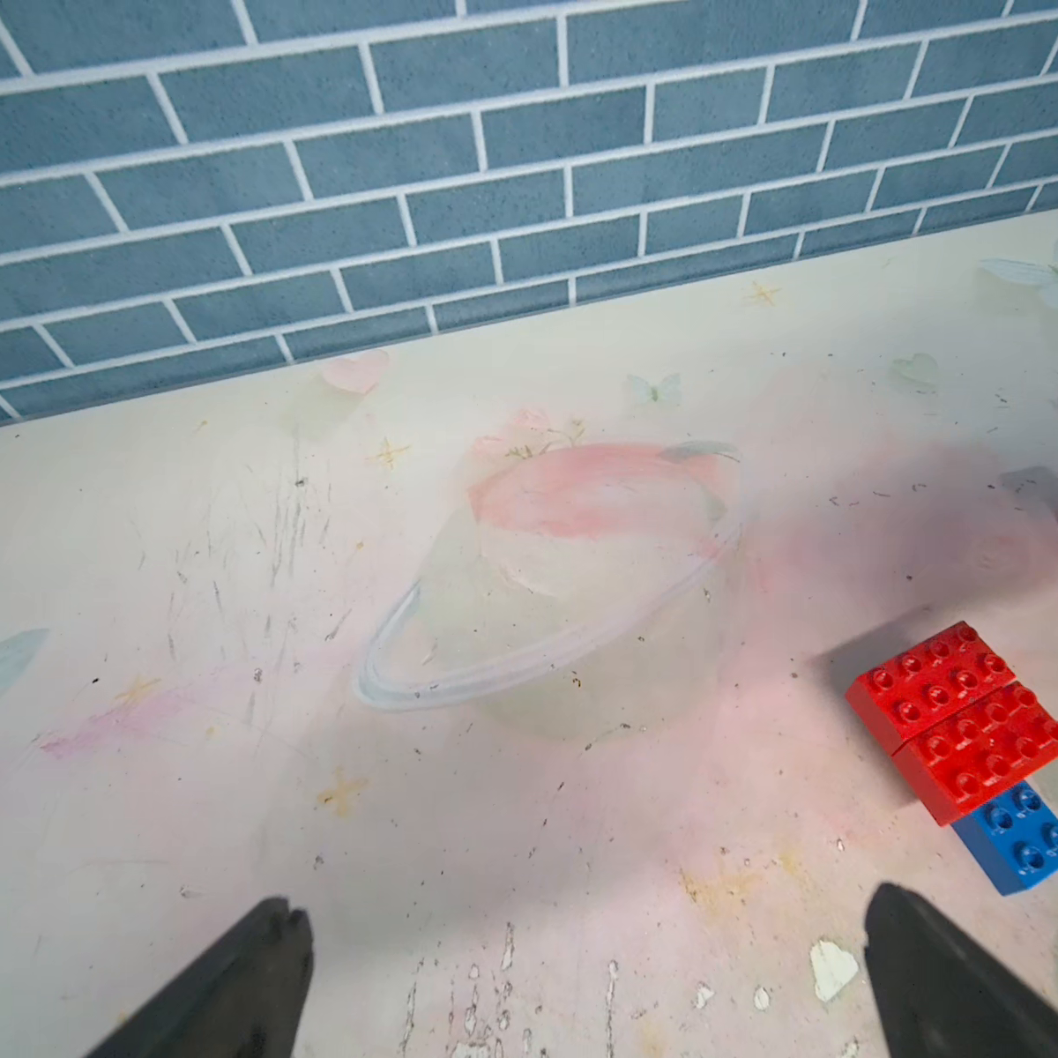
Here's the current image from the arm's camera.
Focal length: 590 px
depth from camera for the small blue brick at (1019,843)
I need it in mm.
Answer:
I'd say 236 mm.
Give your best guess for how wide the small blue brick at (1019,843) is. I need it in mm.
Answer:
I'd say 35 mm.
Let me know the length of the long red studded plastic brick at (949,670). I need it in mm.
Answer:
Around 64 mm, longest side.
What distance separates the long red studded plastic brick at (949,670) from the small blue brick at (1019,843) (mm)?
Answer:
I get 67 mm.
